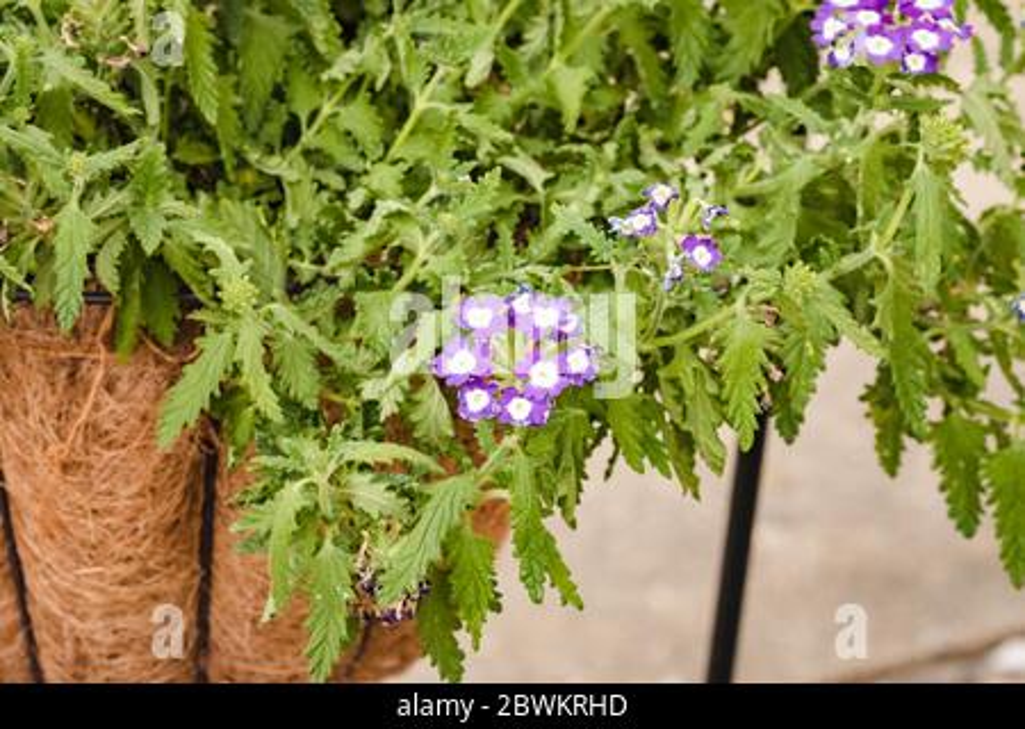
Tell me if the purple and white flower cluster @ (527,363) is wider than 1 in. Yep
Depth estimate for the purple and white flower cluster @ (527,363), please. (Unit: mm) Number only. 889
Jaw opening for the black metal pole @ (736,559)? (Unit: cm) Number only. 1.0
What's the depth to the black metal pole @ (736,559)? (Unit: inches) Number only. 46.2
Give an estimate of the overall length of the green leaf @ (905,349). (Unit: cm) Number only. 6.2
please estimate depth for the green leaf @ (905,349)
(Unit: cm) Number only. 97.5
